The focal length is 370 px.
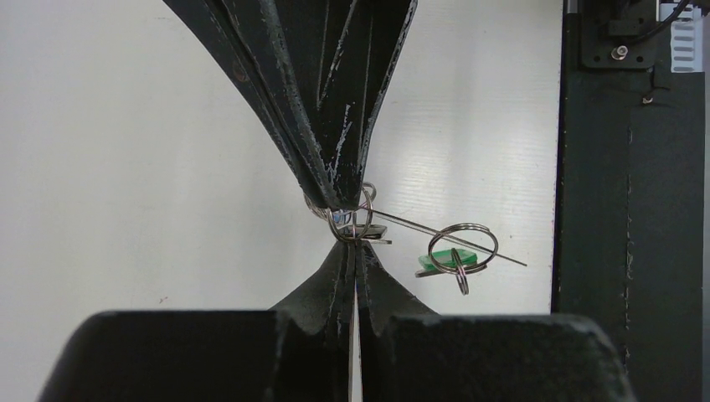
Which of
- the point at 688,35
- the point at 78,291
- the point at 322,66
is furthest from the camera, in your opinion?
the point at 78,291

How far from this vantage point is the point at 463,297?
0.367 m

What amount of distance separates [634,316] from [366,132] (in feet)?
1.194

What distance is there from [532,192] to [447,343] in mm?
375

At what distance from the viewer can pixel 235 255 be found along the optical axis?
15.73 inches

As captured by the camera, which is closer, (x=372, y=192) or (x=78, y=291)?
(x=372, y=192)

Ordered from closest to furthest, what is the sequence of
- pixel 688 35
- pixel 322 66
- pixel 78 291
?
1. pixel 322 66
2. pixel 688 35
3. pixel 78 291

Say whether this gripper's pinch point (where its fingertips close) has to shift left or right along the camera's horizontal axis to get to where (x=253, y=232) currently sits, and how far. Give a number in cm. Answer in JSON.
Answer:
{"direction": "left", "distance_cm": 11.5}

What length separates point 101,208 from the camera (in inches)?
16.71

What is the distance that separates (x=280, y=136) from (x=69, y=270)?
0.452 m

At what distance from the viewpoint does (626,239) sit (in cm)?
35.2

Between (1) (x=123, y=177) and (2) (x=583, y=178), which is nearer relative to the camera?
(2) (x=583, y=178)

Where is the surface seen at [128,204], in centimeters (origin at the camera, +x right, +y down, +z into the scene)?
(-26.9, 0.1, 42.0)

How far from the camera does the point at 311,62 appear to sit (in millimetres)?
110

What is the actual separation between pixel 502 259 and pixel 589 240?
8.5 cm

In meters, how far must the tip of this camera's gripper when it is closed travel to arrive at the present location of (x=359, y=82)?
0.065

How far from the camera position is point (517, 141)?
37.1 cm

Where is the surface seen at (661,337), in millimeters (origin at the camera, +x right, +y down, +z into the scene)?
(288, 127, 342)

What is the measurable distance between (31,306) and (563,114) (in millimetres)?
638

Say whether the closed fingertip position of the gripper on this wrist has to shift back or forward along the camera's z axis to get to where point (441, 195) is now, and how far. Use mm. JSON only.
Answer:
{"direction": "forward", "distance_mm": 228}

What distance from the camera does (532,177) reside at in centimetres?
36.7

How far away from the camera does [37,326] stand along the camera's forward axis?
0.423 m

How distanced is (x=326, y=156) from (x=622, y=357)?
382mm

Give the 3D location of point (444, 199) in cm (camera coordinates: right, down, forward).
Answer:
(8.7, -0.4, 37.6)

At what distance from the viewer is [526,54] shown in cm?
37.6

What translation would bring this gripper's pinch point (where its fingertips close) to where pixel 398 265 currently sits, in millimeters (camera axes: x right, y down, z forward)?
(42, 45, 228)

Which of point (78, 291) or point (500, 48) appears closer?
point (500, 48)
